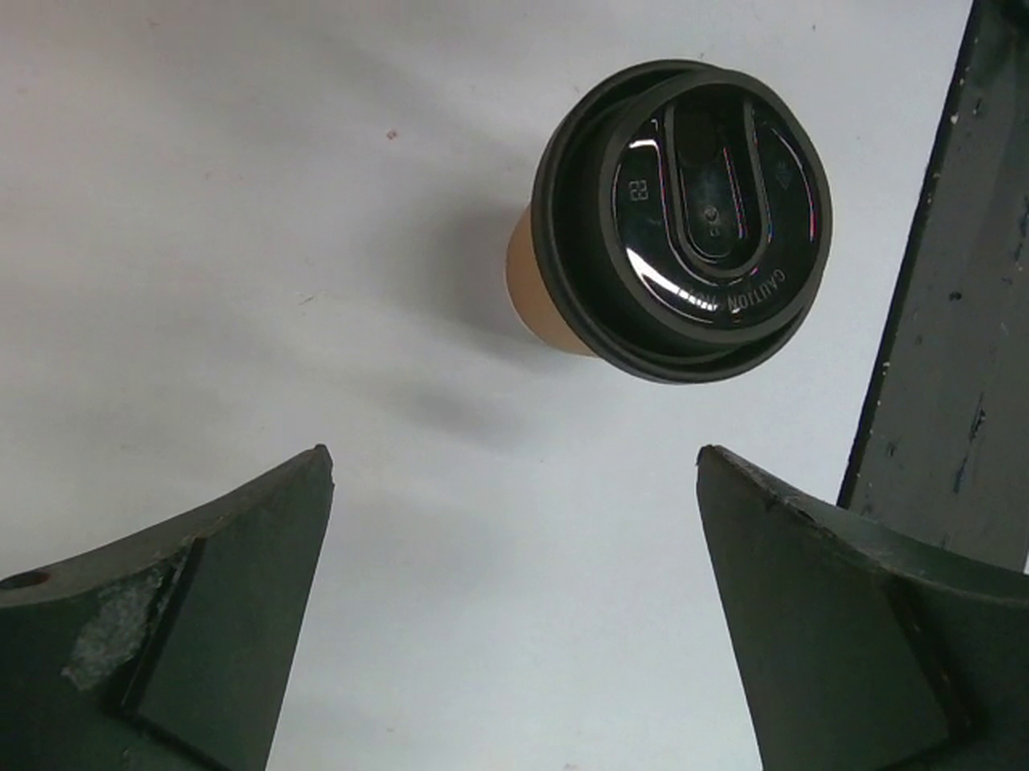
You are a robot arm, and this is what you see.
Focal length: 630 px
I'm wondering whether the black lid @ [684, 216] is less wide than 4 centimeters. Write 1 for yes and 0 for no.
0
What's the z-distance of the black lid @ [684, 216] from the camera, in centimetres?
around 16.5 centimeters
